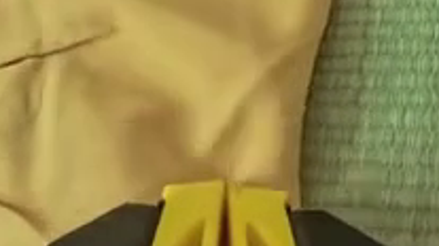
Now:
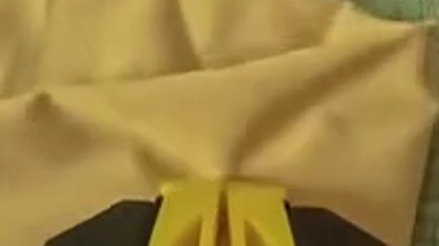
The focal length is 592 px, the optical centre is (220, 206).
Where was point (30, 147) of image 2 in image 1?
out of view
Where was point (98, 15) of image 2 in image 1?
out of view
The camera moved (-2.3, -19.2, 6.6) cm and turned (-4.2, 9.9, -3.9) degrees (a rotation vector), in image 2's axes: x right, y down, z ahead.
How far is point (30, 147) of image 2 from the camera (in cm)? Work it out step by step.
In image 1: out of view, so can't triangulate
Depth ≈ 20.2 cm
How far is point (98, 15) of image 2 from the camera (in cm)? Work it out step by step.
In image 1: out of view, so can't triangulate
Depth ≈ 22.1 cm
